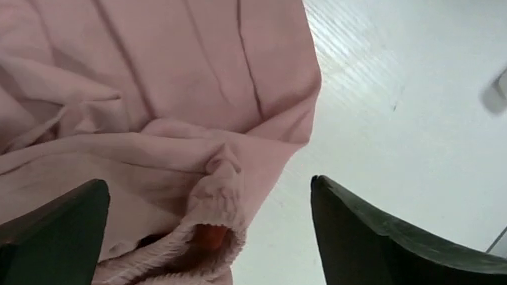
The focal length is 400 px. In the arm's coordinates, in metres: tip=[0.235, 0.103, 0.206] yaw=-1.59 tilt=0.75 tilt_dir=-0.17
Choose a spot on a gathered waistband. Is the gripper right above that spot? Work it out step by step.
Gathered waistband: at (202, 237)
Going straight down, the gripper lands at: (189, 139)
Offset right in the picture ≈ 0.004 m
Offset up in the picture ≈ -0.054 m
Picture right, in the arm's axes = (cos(yaw), sin(yaw)) = (cos(-1.59), sin(-1.59)) = (-0.019, -1.000)
Picture up, in the arm's axes = (-sin(yaw), cos(yaw)) = (1.000, -0.019)
Move = offset right * picture right + offset up * picture up = 0.004 * (-0.019, -1.000) + (-0.054) * (1.000, -0.019) = (-0.054, -0.003) m
Target = tip + move = (0.235, 0.103) + (-0.054, -0.003) = (0.181, 0.100) m
Length of the move = sqrt((-0.054)^2 + (-0.003)^2) = 0.054 m
Lined up (within 0.02 m)? 0.054 >= 0.02, so no
